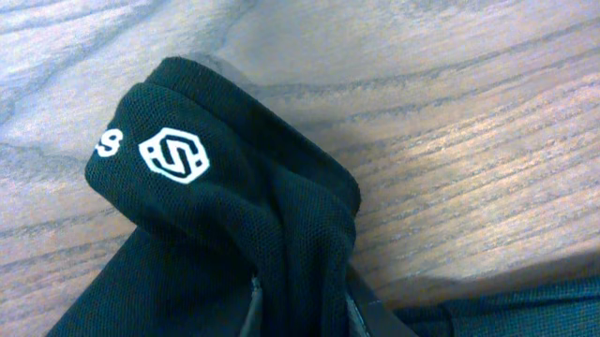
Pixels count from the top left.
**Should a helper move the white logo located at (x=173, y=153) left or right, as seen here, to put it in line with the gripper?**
right

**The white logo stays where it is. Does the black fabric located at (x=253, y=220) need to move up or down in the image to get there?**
up

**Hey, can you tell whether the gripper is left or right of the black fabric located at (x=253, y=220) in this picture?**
right

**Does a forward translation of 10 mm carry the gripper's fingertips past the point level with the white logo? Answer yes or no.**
No

